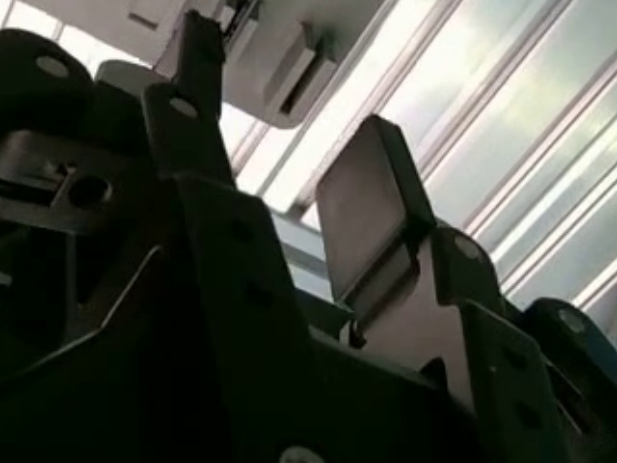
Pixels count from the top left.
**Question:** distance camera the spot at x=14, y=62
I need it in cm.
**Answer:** 9.8 cm

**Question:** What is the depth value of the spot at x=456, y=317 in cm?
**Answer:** 10.3 cm

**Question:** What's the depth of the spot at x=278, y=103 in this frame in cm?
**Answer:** 31.3 cm

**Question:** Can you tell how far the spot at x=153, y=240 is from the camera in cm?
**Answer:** 9.1 cm

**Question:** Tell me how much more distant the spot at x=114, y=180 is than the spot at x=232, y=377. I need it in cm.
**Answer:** 2.7 cm

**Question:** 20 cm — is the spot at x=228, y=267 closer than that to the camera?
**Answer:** Yep

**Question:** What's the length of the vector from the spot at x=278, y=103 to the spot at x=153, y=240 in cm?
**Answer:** 22.8 cm

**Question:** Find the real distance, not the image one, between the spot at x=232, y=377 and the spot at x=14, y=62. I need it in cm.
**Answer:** 5.5 cm

